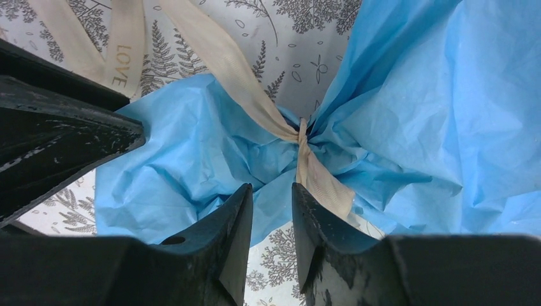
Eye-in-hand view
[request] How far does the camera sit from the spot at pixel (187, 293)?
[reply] 52mm.
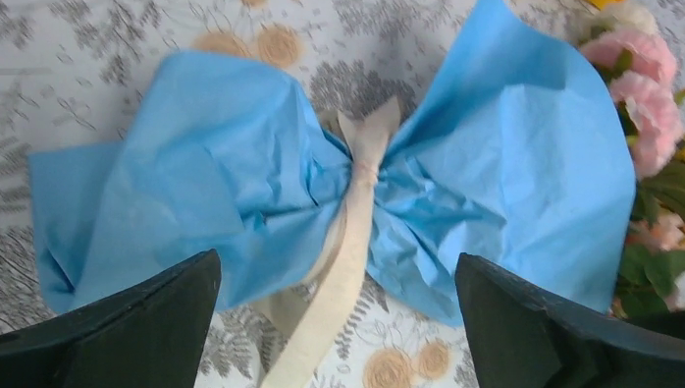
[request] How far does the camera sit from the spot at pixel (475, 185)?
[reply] 237mm.
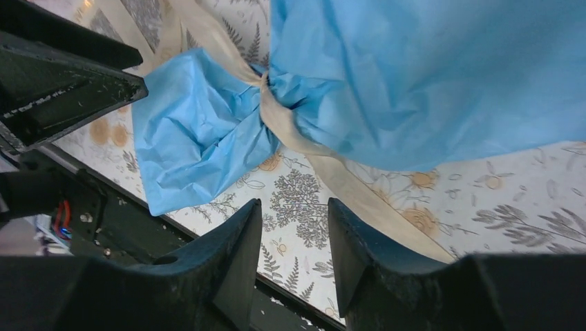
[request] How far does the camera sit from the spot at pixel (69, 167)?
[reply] 419mm.
